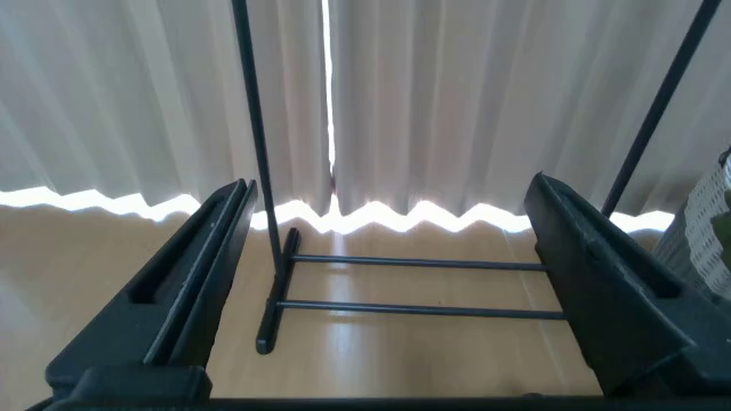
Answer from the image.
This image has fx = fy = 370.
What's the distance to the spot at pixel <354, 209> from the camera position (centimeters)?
The camera is 114.8 centimeters from the spot at pixel <354, 209>.
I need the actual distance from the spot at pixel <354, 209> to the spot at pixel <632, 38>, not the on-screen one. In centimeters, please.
Just about 81.2 centimeters.
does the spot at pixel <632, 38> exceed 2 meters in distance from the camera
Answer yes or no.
No.
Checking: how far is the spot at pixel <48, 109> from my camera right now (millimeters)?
Around 1041 millimeters.
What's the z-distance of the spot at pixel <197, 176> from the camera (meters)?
It's 1.137 meters away.
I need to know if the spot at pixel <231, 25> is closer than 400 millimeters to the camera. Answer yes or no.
No.
